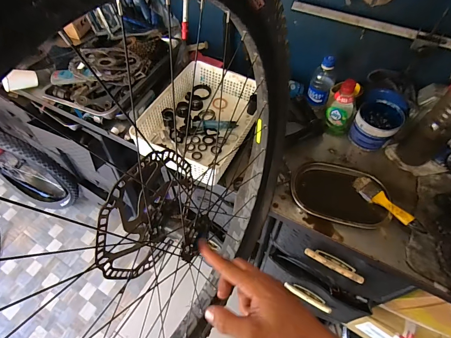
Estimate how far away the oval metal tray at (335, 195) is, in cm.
66.0
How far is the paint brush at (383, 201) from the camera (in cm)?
62.8
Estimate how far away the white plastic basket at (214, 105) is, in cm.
75.5
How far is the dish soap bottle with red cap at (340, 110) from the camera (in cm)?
74.2
